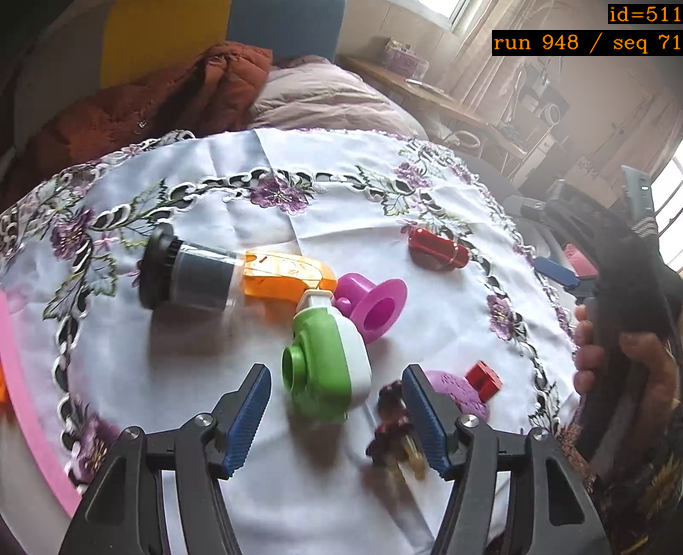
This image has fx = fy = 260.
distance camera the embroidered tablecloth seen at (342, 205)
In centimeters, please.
About 27.0 centimetres.
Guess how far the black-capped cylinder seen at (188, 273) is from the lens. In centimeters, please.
About 14.1 centimetres.
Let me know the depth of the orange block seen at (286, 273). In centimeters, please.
About 18.3 centimetres.
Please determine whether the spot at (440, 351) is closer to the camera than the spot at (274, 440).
No.
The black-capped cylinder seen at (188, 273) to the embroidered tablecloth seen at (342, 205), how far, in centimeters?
About 18.2 centimetres.
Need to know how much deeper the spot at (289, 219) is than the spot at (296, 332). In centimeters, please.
About 8.4 centimetres.
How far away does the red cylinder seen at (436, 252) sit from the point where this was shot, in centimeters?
About 26.3 centimetres.
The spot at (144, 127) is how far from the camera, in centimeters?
About 31.9 centimetres.
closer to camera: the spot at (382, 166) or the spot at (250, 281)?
The spot at (250, 281).
